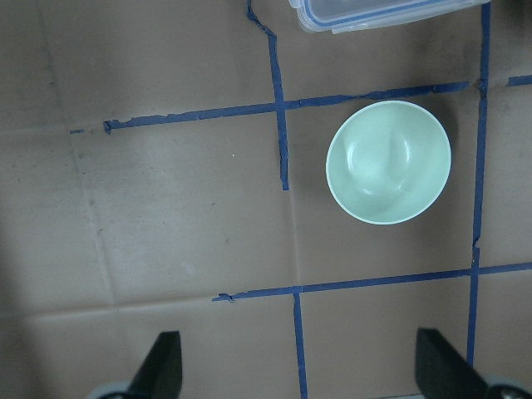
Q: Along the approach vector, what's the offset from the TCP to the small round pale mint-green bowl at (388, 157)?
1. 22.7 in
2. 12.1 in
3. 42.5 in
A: 2
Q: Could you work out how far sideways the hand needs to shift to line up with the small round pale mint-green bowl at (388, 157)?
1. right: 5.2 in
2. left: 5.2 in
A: 1
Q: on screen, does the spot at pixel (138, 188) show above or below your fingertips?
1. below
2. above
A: 2
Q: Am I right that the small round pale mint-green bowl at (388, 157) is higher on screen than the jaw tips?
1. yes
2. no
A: 1
